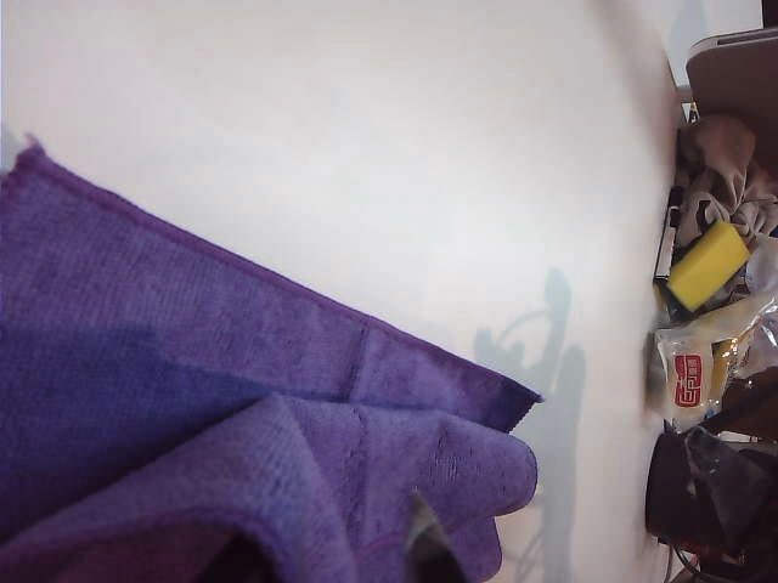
Where does the cloth at x=182, y=339 sit, left or right, with respect to the gripper?

Left

how far do the fingers have to go forward to get to the cloth at x=182, y=339
Report lengths in centimetres.

7.3 cm

